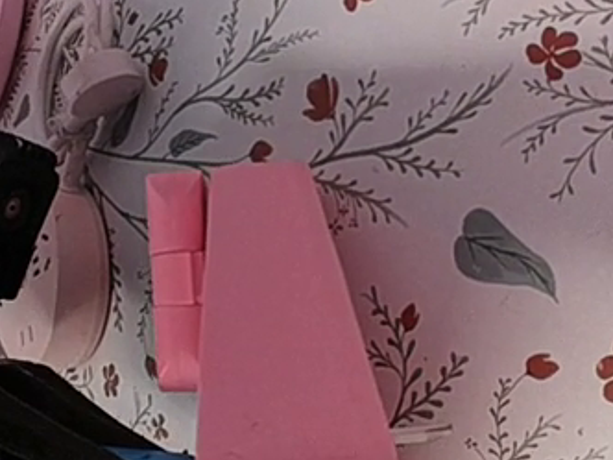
Checking: how far is the spot at (4, 285) from my camera right now? (Unit: cm) No need to be exact.
20
From this vantage point, how far off is the spot at (8, 290)? (Unit: cm) No need to be exact.
20
Would the spot at (486, 141) be more than 30 centimeters from the camera in this shot?
no
How far is the spot at (329, 187) from where the picture was taken? (Unit: cm) No need to be exact.
20
So which is further, the spot at (386, 185) or the spot at (47, 78)?
spot at (47, 78)
How far is the spot at (235, 329) from where the picture was taken? (Unit: cm) No need to be exact.
12
Measure the spot at (329, 187) to the spot at (235, 329), straight line. (Unit: cm) No need to be exact.
9
